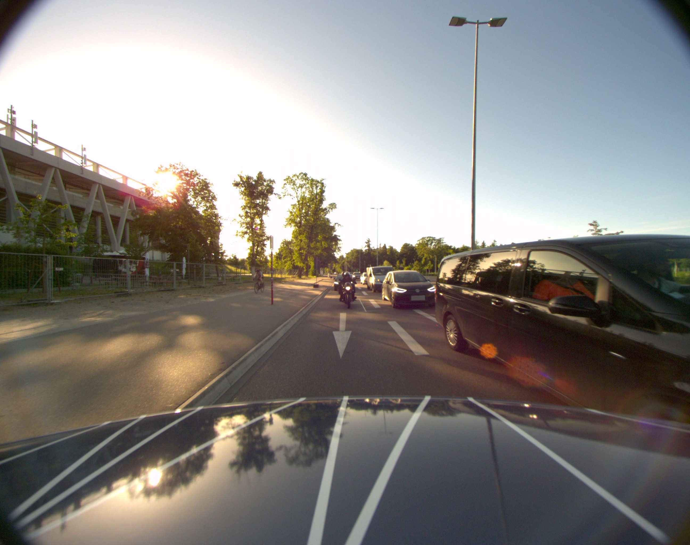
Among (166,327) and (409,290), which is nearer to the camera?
(166,327)

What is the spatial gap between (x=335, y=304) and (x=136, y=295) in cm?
1176

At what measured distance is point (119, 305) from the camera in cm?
1063

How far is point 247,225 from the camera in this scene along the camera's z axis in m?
42.9

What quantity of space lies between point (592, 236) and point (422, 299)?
29.8 meters

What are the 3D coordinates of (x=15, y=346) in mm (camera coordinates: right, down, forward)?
(-6841, 1464, 5016)

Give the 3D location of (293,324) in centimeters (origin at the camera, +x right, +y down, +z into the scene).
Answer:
(-168, 158, 773)

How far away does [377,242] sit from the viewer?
4097cm

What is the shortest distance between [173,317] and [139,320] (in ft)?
2.96

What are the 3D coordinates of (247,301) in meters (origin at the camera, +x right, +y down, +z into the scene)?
(-5.23, 1.37, 12.84)

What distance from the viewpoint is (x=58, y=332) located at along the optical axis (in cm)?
613

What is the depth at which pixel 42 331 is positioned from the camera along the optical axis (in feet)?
20.4

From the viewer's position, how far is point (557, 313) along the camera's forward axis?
259 cm

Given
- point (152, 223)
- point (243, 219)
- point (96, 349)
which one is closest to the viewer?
point (96, 349)

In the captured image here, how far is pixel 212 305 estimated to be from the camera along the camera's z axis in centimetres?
1121

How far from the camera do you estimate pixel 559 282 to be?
8.87 feet

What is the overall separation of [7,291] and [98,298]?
475cm

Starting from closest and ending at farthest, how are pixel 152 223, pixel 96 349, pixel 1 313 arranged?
pixel 96 349 → pixel 1 313 → pixel 152 223

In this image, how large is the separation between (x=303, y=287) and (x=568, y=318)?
2264 centimetres

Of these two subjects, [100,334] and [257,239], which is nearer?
[100,334]

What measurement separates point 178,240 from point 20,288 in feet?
80.9

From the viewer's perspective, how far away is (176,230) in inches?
1376
